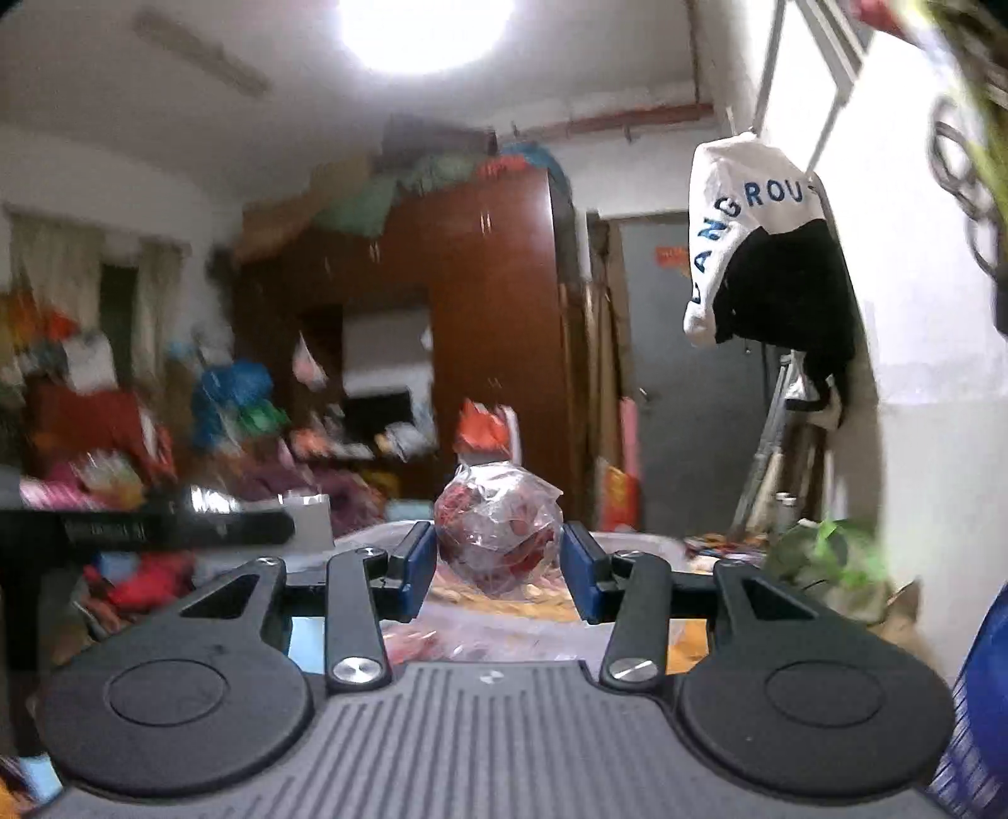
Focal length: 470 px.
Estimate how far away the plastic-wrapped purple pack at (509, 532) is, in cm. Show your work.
Physical size ~ 3.9 cm
Opposite edges: (444, 490), (551, 560)
Size in pixels = sqrt((551 - 444)**2 + (560 - 490)**2) = 128 px
Distance from the camera = focal length * physical size / size in pixels = 470 * 3.9 / 128 = 14.3 cm
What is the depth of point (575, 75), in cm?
244.1
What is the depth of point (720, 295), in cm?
102.7
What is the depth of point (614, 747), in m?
0.041
